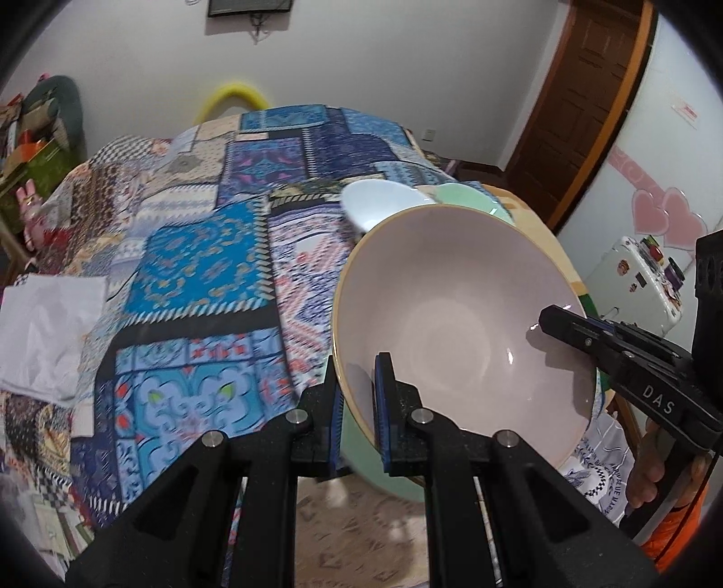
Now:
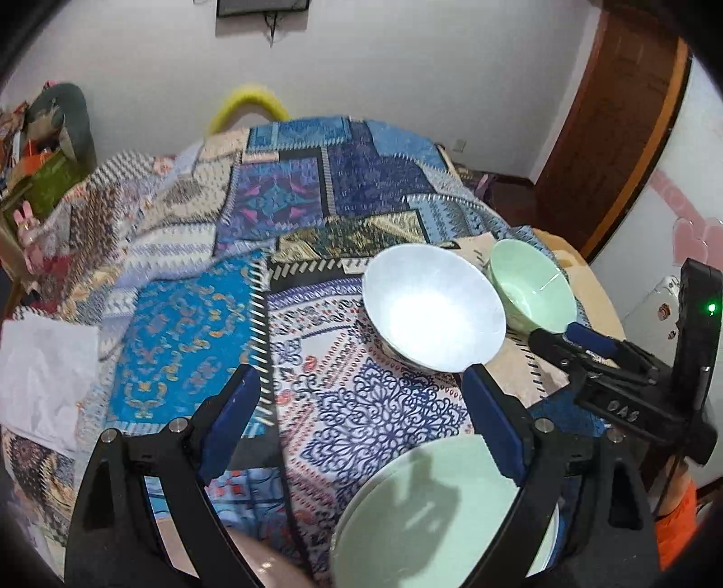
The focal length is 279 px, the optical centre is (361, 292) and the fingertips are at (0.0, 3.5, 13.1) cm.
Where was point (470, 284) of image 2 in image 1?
[423, 202]
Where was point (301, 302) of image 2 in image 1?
[294, 219]
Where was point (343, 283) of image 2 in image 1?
[326, 206]
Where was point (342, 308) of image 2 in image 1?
[326, 221]
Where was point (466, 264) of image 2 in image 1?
[418, 193]
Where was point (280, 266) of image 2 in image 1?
[278, 199]
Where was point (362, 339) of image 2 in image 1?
[341, 240]
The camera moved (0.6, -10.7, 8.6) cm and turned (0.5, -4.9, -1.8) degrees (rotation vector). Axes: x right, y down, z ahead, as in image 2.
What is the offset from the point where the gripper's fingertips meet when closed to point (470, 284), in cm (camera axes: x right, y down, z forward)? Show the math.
Match in image 1: (423, 202)
Lens distortion: small
With the camera's turn undone = (423, 202) rotated by (-0.5, 4.9, 1.8) degrees = (451, 205)
Parallax in y = 205 - 284 = -79 px
Pixels from centre = 205 - 292 = -87 px
Depth = (focal length * move down - pixels from centre * move ahead) / parallax = (279 * (-10.7) - (-87) * 8.6) / (-79) = (-2985.3 - (-748.2)) / (-79) = -2237.1 / (-79) = 28.3 cm
Right of the camera: about 11.7 cm
Down from the camera: about -0.9 cm
From the fingertips = (right, down, depth) - fingertips = (11.7, -0.9, 28.3) - (0.0, 3.5, 13.1) = (11.7, -4.4, 15.2) cm
If I closed now, would that point be between the fingertips? no
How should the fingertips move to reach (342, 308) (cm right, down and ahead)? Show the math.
Match in image 1: (326, 221)
Lens distortion: small
With the camera's turn undone = (326, 221) rotated by (-0.5, 4.9, 1.8) degrees = (352, 223)
Parallax in y = 223 - 308 = -85 px
Pixels from centre = 223 - 292 = -69 px
Depth = (focal length * move down - pixels from centre * move ahead) / parallax = (279 * (-10.7) - (-69) * 8.6) / (-85) = (-2985.3 - (-593.4)) / (-85) = -2391.9 / (-85) = 28.1 cm
Right of the camera = (x - centre x) * depth / focal length = (342 - 361) * 28.1 / 279 = -1.9 cm
Down from the camera = (y - centre y) * depth / focal length = (308 - 292) * 28.1 / 279 = 1.6 cm
From the fingertips = (right, down, depth) - fingertips = (-1.9, 1.6, 28.1) - (0.0, 3.5, 13.1) = (-1.9, -1.9, 15.0) cm
If I closed now, would that point be between the fingertips? no
